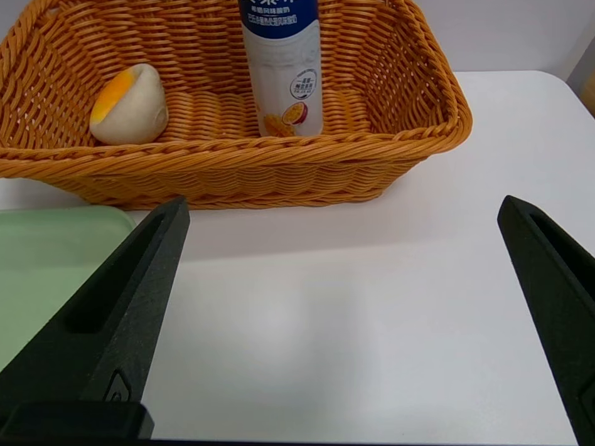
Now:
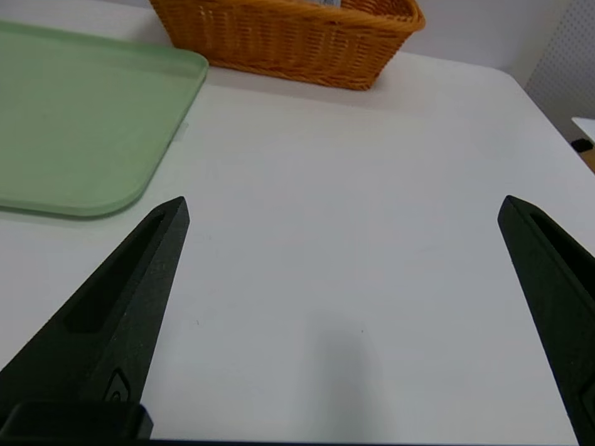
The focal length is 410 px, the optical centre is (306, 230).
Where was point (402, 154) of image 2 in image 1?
[457, 350]
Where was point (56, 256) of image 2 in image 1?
out of view
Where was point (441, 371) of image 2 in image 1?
out of view
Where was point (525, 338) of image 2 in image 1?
out of view
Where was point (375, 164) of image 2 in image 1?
[423, 393]
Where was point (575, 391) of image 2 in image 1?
on the gripper
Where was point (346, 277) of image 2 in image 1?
out of view
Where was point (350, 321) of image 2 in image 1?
out of view
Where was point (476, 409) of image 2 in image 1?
out of view
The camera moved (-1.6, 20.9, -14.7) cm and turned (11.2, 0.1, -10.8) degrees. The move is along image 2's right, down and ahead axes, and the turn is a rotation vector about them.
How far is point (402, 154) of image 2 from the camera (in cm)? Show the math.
Match in image 1: (457, 350)
Lens distortion: small
Without the rotation = (457, 350) rotated by (-11.2, -0.1, 10.8) degrees = (434, 473)
Disparity in y = 473 - 154 = 319 px
Pixels from centre = 473 - 230 = 243 px
Depth = (focal length * move down - pixels from centre * move ahead) / disparity = (410 * 20.9 - 243 * (-14.7)) / 319 = (8569 - (-3572.1)) / 319 = 12141.1 / 319 = 38.1 cm
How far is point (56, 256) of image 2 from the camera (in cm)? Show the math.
Match in image 1: out of view, so can't triangulate
Depth ~ 23.1 cm
